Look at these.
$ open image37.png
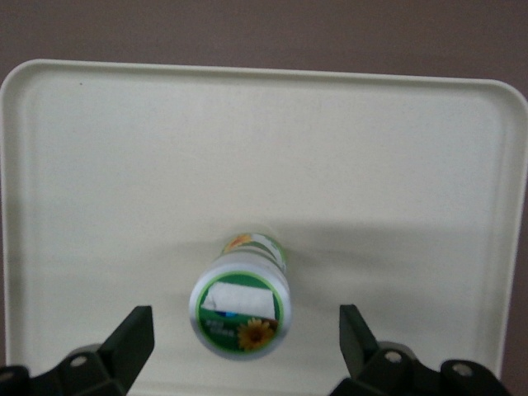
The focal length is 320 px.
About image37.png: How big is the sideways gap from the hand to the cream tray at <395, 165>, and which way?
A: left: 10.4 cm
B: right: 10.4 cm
B
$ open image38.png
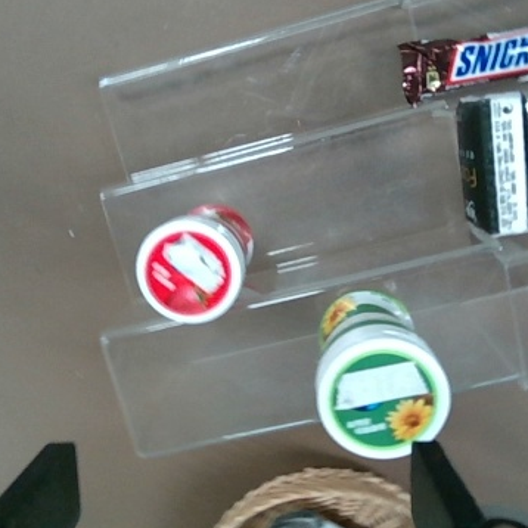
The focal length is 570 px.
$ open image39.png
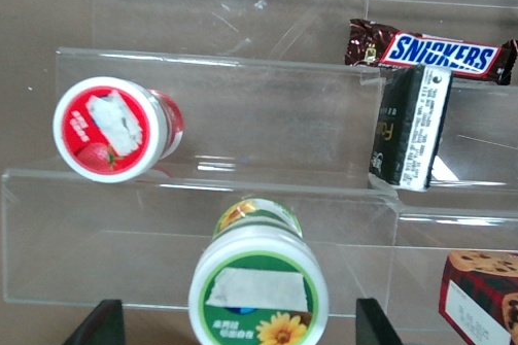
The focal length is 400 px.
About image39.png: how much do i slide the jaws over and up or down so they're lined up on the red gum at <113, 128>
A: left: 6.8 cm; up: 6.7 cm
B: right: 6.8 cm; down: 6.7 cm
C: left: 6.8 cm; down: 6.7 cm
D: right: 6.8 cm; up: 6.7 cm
A
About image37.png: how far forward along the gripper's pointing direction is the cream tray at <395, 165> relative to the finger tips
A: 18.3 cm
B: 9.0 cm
B
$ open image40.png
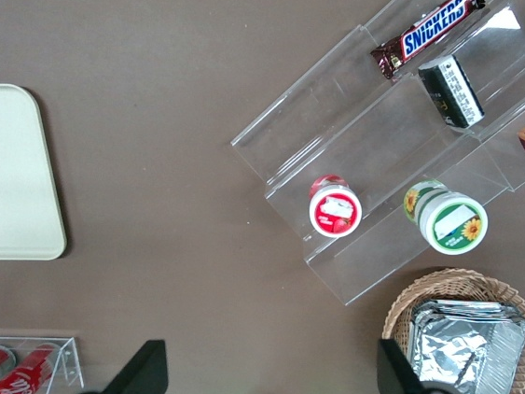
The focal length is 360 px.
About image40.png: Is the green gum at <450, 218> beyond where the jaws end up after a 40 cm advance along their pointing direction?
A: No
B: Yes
A
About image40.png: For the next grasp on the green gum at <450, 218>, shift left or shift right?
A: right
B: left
A
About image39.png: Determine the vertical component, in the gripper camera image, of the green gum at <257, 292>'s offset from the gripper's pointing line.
Up: 0.7 cm
